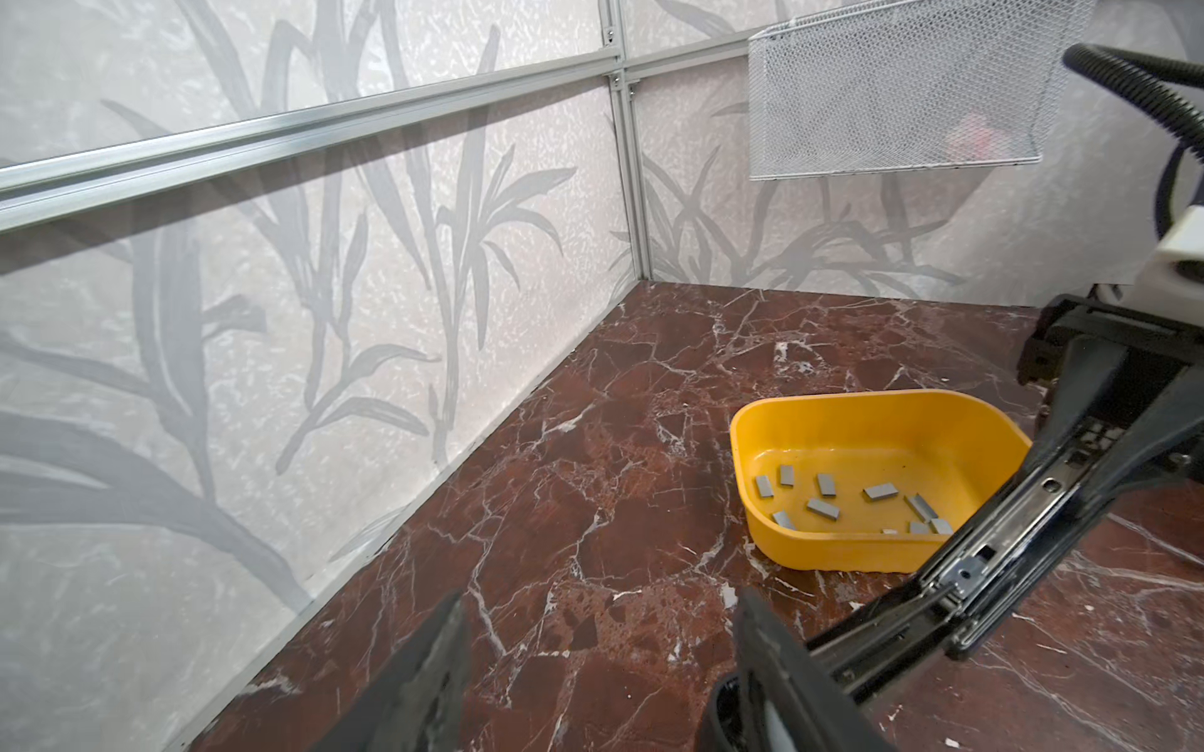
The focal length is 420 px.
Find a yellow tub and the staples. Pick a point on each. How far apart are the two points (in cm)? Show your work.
Yellow tub: pixel (847, 411), depth ≈ 45.0 cm
Staples: pixel (822, 508), depth ≈ 41.2 cm
Difference across the image ≈ 9.7 cm
Depth difference = 45.0 - 41.2 = 3.8 cm
Distance = sqrt(difference across the image^2 + depth difference^2) = sqrt(9.7^2 + 3.8^2) = 10.4 cm
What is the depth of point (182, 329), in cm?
35.3
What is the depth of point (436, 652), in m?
0.077
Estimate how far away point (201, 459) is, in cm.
37.6
